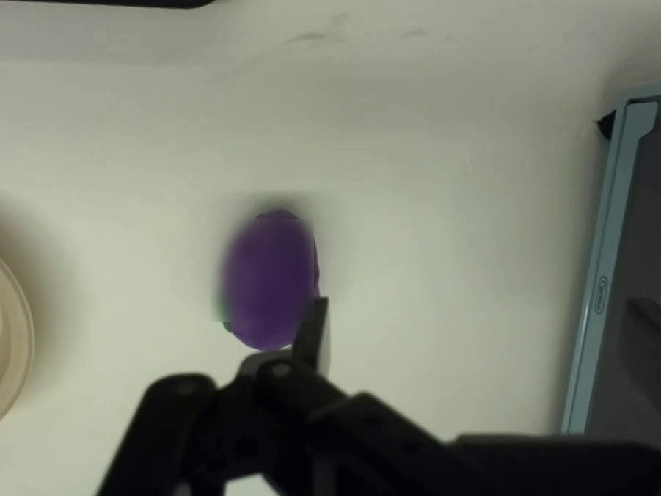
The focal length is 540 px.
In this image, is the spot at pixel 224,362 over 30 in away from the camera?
No.
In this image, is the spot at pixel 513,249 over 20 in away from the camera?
No.
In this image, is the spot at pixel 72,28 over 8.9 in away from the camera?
Yes.
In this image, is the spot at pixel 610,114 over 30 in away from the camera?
No.
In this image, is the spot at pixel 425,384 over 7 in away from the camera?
Yes.
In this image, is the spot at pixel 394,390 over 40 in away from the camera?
No.
